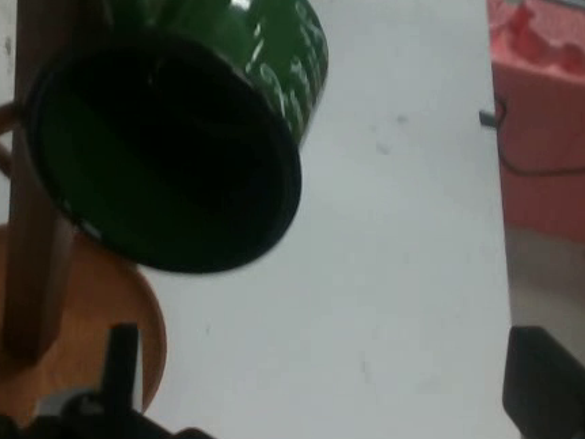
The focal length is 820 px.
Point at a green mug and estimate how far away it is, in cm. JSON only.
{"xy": [167, 127], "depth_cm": 32.4}
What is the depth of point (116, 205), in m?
0.293
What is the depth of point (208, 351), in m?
0.487
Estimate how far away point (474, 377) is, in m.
0.511
